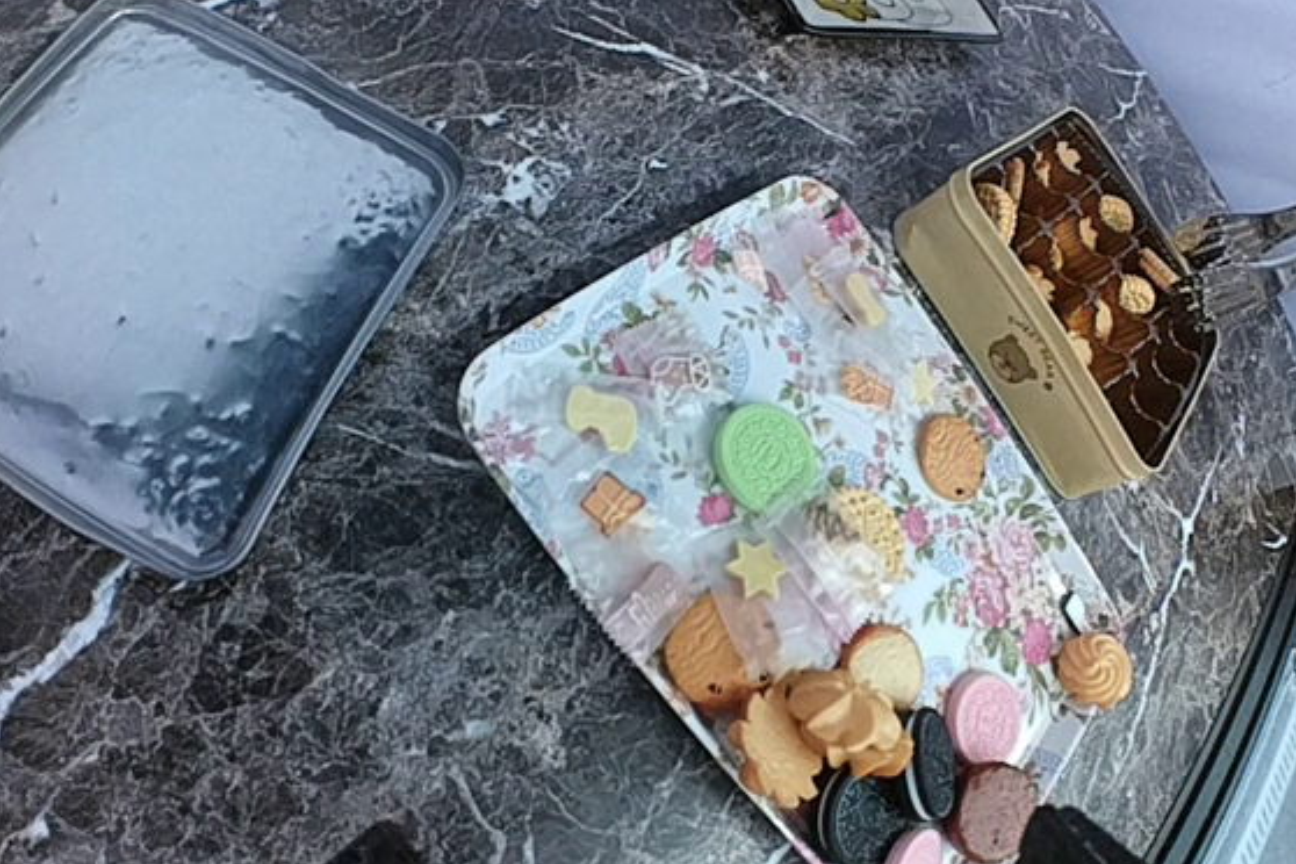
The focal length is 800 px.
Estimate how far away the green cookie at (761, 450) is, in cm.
30.2
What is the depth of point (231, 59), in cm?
25.2
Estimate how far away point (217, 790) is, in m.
0.194
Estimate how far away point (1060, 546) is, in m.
0.373
